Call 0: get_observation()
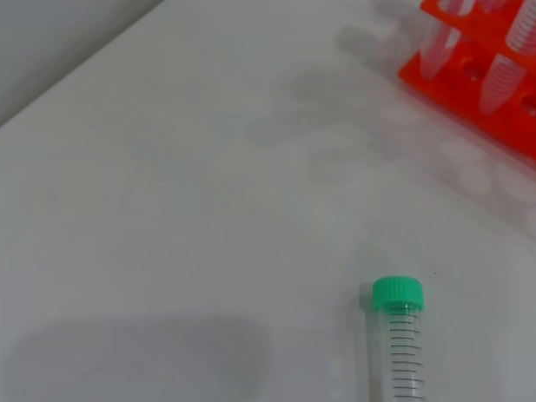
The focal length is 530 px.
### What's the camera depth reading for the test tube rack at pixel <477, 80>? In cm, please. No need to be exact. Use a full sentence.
In this image, the depth of the test tube rack at pixel <477, 80> is roughly 29 centimeters.

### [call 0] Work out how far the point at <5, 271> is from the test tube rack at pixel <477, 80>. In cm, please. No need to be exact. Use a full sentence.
Measured point to point, the point at <5, 271> and the test tube rack at pixel <477, 80> are 26 centimeters apart.

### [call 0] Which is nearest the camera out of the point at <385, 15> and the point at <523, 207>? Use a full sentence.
Between the point at <385, 15> and the point at <523, 207>, the one closer to the camera is the point at <523, 207>.

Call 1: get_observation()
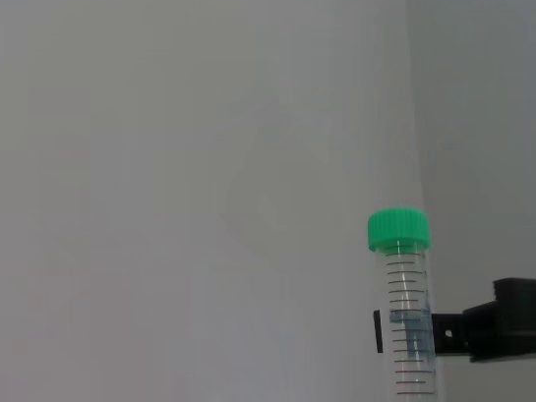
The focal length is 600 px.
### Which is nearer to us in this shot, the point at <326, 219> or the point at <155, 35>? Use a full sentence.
Of the two, the point at <326, 219> and the point at <155, 35>, the one nearest the camera is the point at <155, 35>.

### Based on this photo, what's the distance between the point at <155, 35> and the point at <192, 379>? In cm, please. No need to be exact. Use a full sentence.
The real-world distance between the point at <155, 35> and the point at <192, 379> is approximately 33 centimeters.

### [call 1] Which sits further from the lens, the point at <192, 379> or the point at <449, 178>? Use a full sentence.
Measured from the camera, the farther of the point at <449, 178> and the point at <192, 379> is the point at <449, 178>.

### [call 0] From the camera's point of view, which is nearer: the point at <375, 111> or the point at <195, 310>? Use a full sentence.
Checking the point at <375, 111> against the point at <195, 310>, the one with less depth is the point at <195, 310>.

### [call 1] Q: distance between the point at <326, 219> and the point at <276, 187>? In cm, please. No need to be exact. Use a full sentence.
A string stretched from the point at <326, 219> to the point at <276, 187> would measure 10 centimeters.

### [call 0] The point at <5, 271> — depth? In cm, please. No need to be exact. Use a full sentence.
The camera is separated from the point at <5, 271> by 24 centimeters.

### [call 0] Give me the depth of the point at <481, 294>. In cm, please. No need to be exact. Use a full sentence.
Judging by eye, the point at <481, 294> is 24 centimeters from the camera.

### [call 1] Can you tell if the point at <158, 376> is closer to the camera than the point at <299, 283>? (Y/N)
Y

